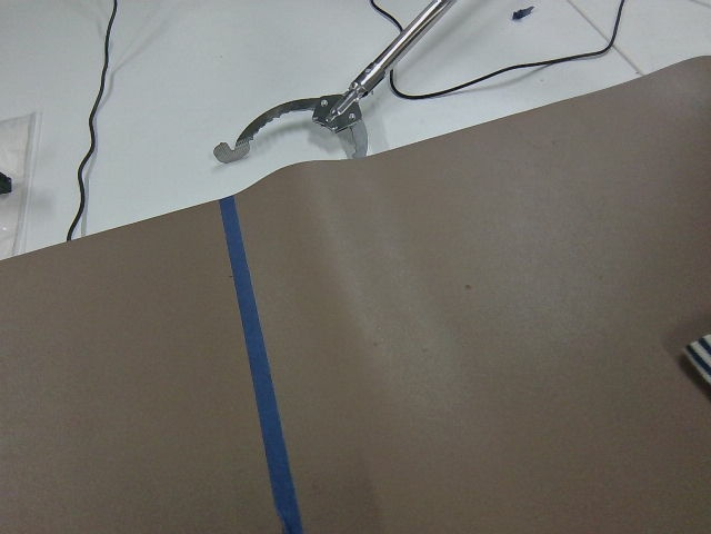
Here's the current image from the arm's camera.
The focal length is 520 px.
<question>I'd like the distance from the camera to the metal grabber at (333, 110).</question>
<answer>496 millimeters</answer>
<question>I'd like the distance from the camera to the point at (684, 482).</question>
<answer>224 millimeters</answer>
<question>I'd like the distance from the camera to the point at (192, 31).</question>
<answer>637 millimeters</answer>
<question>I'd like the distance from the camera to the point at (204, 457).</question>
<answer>251 millimeters</answer>
